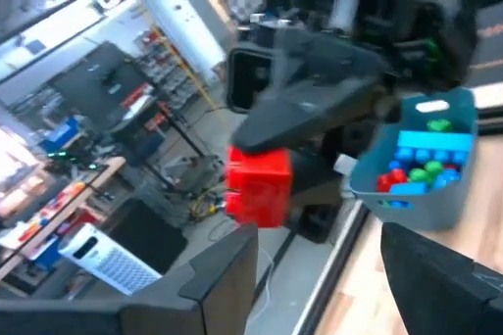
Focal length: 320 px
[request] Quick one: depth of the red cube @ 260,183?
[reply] Looks like 12.4 cm.
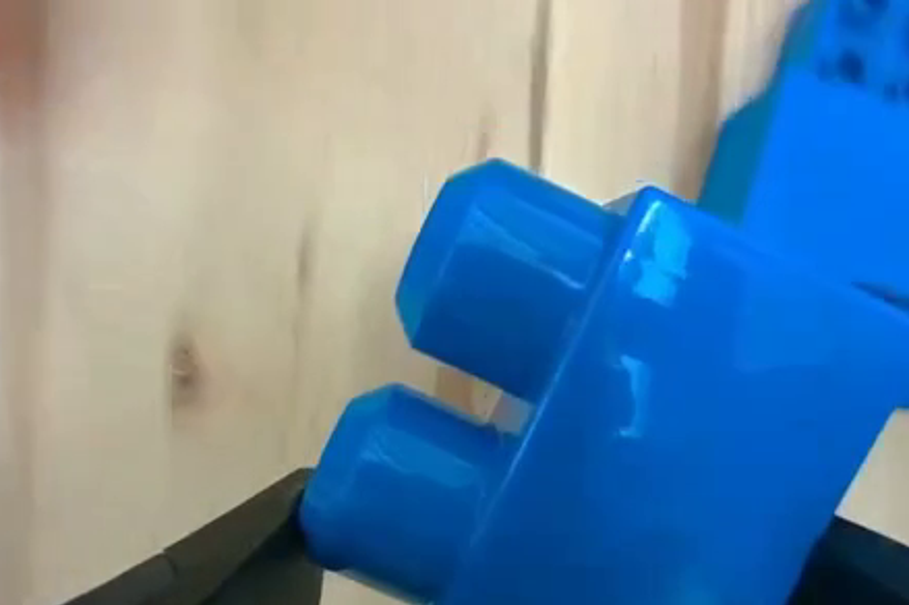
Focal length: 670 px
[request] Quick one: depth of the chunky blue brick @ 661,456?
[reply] Looks like 7.4 cm.
